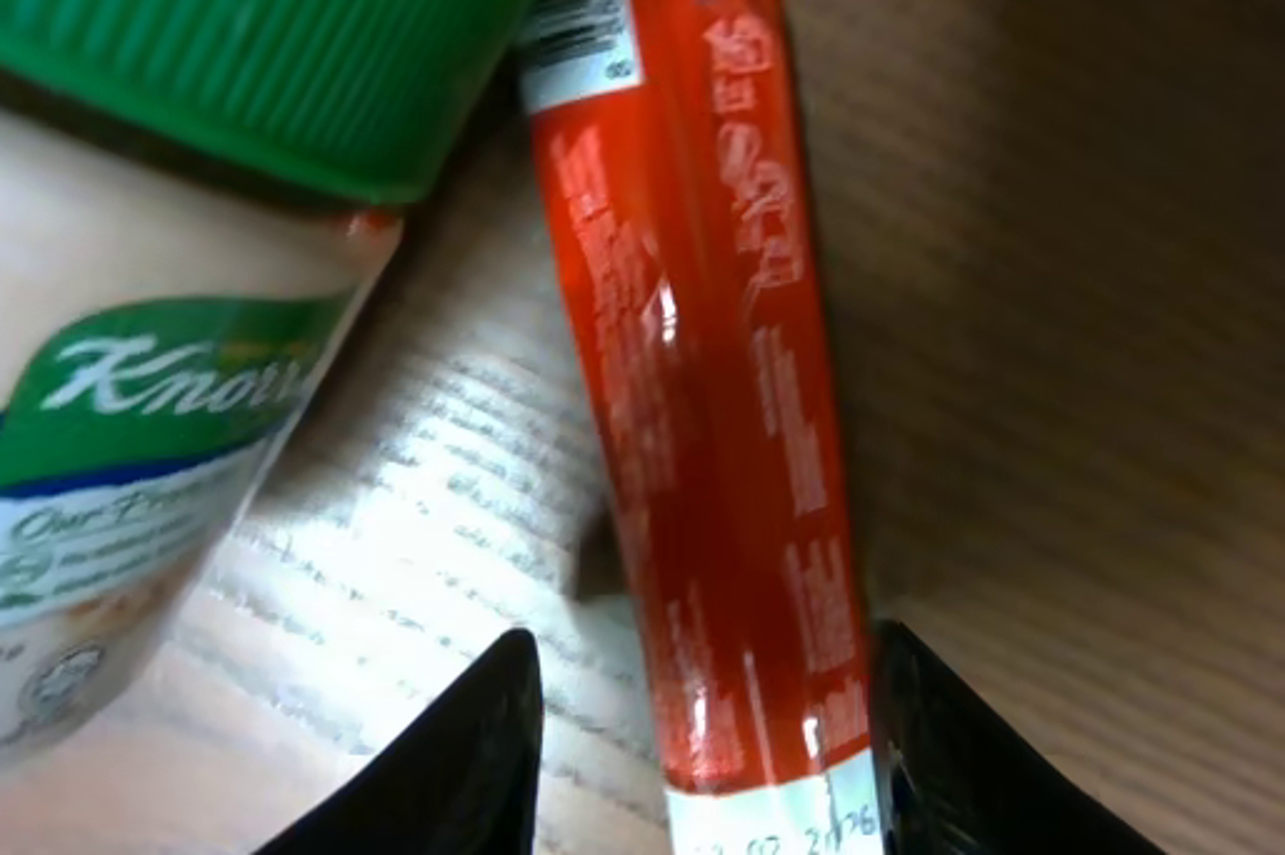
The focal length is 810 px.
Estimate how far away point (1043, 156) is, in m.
0.096
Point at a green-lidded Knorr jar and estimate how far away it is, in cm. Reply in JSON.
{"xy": [126, 456], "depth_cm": 5.4}
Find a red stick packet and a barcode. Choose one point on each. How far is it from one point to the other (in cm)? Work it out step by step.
Red stick packet: at (726, 406), depth ≈ 9.2 cm
Barcode: at (568, 16), depth ≈ 8.5 cm
Offset across the image ≈ 4.5 cm
Depth offset = 9.2 − 8.5 = 0.7 cm
Distance = √(offset across the image² + depth offset²) = √(4.5² + 0.7²) = 4.6 cm
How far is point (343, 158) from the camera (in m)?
0.054
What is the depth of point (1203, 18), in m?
0.092
